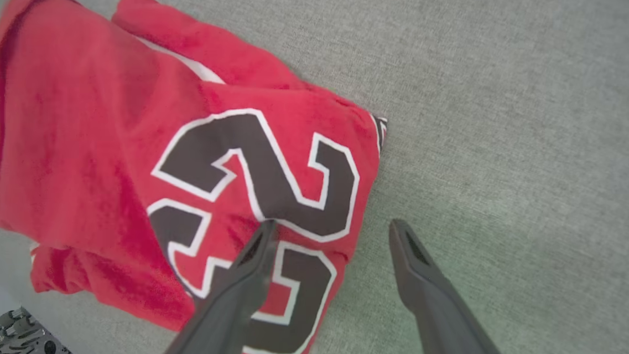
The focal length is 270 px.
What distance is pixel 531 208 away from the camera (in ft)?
0.42

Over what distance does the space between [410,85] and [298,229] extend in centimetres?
10.3

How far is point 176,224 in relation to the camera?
10.0 cm

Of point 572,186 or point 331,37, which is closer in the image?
point 572,186

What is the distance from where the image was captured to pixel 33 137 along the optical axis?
0.12 metres

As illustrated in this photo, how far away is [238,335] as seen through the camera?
0.07 meters

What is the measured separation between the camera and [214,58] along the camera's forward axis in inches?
5.91

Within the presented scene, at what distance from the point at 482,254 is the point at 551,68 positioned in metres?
0.10

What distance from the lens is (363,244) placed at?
0.460ft

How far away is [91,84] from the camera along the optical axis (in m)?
0.12

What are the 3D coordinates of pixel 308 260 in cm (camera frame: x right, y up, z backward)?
(-0.2, -3.1, -10.2)

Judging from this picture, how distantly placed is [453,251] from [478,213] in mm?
23

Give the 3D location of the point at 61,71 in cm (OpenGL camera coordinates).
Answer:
(-11.6, 4.8, -12.5)

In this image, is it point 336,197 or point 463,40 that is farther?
point 463,40

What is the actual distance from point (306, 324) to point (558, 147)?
0.15 metres

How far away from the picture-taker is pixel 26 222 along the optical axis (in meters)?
0.12

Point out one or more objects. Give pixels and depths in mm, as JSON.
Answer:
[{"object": "garment", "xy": [84, 148], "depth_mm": 123}]

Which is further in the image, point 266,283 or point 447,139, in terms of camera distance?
point 447,139
